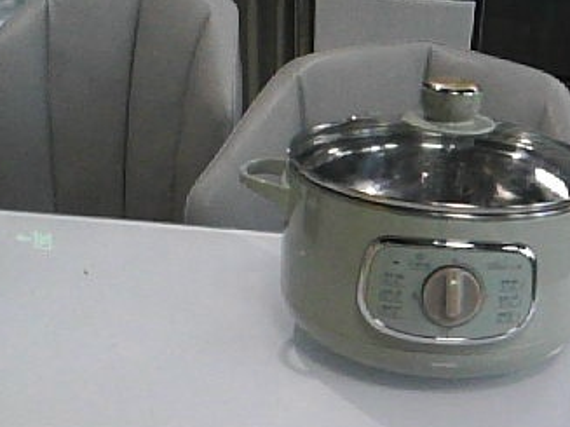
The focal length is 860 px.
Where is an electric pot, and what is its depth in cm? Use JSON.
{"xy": [443, 225], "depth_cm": 55.9}
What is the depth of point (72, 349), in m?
0.64
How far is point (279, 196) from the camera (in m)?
0.63
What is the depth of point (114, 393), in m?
0.59
